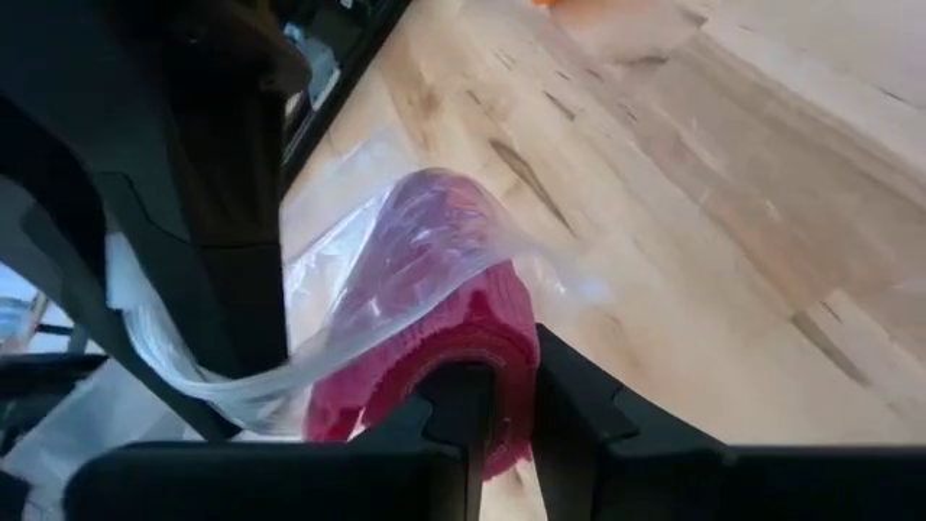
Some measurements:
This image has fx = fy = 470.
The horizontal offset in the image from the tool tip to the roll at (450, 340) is 1.3 cm left.
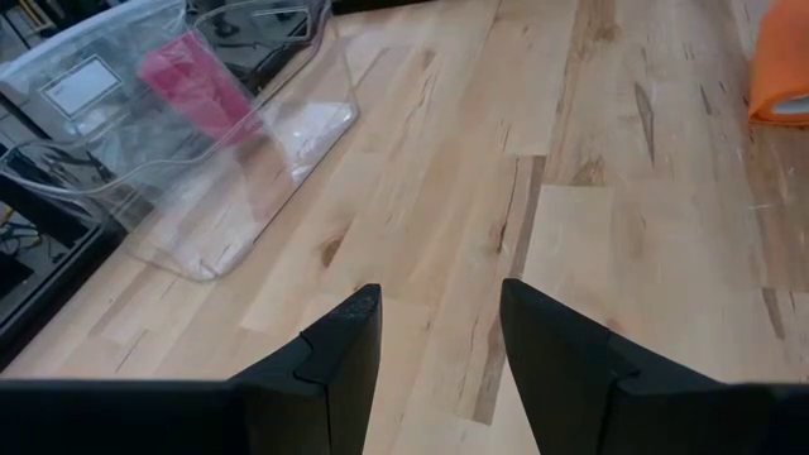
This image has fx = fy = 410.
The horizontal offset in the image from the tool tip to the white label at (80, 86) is 27.4 cm left.
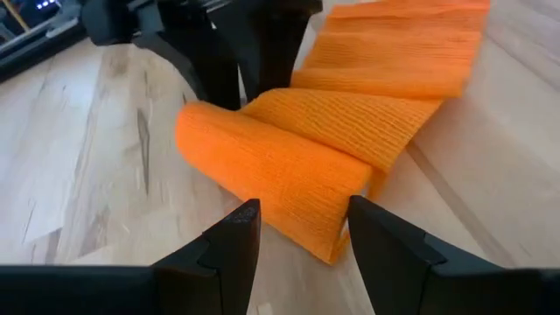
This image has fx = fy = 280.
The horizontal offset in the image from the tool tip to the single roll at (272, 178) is 1.4 cm left.
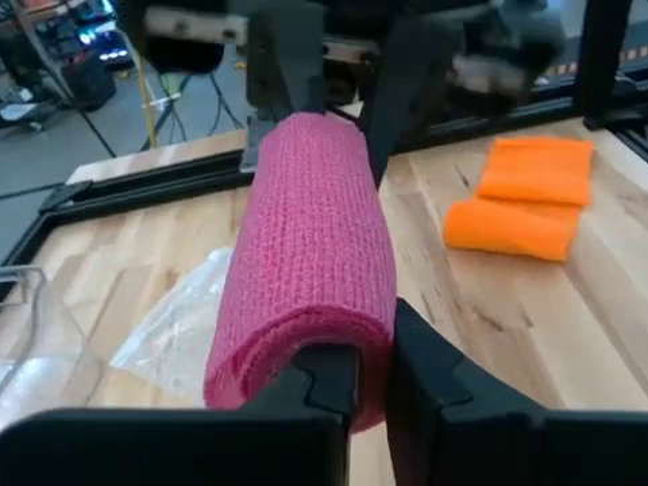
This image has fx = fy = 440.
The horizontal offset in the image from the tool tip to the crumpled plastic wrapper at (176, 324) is 15.4 cm left.
